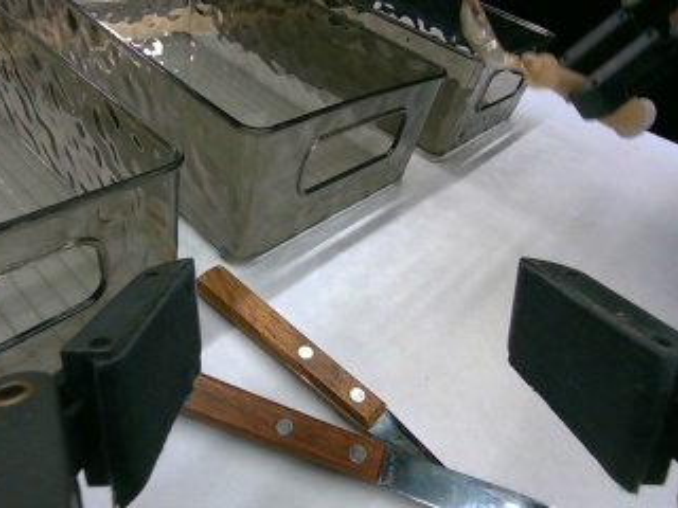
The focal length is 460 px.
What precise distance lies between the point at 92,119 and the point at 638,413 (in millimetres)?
202

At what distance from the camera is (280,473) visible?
16.1cm

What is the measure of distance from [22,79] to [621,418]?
26.9cm

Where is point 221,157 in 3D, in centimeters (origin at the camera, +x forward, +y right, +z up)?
(19.1, -4.9, 4.0)

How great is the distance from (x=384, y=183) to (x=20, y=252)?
8.52 inches

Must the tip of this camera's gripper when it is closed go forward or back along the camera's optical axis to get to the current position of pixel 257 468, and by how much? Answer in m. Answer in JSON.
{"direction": "forward", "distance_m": 0.046}

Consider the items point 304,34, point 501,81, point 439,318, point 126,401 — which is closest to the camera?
point 126,401

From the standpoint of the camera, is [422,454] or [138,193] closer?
[138,193]

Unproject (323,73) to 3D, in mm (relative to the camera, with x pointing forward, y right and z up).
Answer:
(330, -12, 130)

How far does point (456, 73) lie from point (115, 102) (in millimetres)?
221

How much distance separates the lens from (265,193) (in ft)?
0.667

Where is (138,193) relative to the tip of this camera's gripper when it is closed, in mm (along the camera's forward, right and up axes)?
(29, -68, 27)

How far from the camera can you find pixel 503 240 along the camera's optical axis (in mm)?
295

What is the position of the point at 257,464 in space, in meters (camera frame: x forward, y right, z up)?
(0.161, -0.029, -0.075)

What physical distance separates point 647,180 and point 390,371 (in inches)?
13.49

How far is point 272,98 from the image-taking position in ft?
1.178

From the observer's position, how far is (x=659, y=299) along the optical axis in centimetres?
28.8

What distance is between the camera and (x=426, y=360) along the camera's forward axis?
213 millimetres

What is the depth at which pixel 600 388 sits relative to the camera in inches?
2.99

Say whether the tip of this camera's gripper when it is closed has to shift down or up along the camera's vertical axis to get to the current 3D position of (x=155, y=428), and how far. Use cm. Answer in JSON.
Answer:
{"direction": "down", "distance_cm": 2.2}

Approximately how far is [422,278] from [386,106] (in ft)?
0.304

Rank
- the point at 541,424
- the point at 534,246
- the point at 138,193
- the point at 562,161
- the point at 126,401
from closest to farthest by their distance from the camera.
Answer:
the point at 126,401 < the point at 138,193 < the point at 541,424 < the point at 534,246 < the point at 562,161

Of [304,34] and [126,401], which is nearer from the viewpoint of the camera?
[126,401]

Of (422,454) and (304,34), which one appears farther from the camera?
(304,34)

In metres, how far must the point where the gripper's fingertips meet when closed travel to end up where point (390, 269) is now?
0.139

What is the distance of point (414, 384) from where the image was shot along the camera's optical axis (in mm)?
201

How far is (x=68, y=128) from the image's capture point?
203 mm
